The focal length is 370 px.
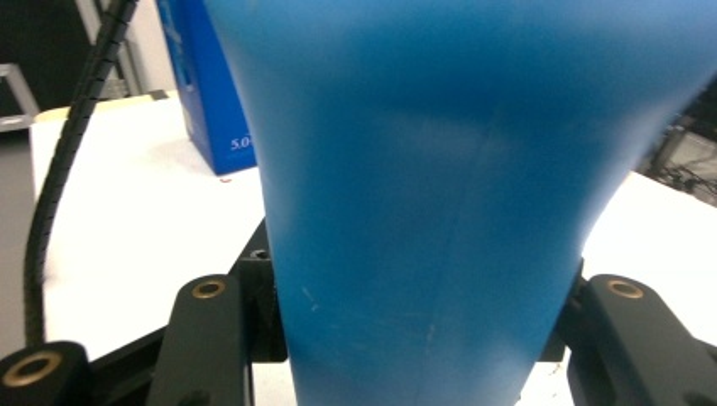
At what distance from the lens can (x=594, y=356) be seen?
6.5 cm

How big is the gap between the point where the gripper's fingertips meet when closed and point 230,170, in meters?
0.282

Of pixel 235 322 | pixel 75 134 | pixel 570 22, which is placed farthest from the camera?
pixel 75 134

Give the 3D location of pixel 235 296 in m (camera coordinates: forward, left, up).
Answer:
(0.070, 0.023, -0.018)

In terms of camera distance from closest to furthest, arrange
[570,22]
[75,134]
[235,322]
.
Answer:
[570,22], [235,322], [75,134]

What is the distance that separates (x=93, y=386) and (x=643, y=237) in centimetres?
40.0

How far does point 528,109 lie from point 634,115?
13 mm

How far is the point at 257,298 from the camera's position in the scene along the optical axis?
0.262ft

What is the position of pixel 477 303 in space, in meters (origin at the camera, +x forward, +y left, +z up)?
(0.055, -0.018, -0.015)

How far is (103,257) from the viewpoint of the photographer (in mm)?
265

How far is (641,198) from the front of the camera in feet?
1.234

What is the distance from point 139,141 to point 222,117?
13.8 centimetres

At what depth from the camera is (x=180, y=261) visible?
0.878 ft

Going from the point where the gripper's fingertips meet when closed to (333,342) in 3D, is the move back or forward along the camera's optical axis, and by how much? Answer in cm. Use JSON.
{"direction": "back", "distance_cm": 4.8}

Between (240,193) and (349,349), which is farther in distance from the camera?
(240,193)

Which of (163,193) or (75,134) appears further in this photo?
(163,193)

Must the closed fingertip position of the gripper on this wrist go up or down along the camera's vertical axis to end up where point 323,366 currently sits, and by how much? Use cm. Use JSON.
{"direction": "down", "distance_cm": 2.5}

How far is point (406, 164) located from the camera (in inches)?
1.66

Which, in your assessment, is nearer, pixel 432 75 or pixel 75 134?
pixel 432 75

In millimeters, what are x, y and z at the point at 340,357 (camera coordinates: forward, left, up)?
(66, 3, -28)

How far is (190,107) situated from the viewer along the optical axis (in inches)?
13.71

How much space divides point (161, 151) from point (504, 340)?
404 mm

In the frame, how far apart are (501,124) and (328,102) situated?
18 millimetres

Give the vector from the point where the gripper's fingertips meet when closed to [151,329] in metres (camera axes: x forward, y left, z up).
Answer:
(0.111, 0.135, -0.071)

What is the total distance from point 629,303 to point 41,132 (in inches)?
20.95

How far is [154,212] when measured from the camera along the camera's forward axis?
308 mm

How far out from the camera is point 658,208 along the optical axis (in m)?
0.365
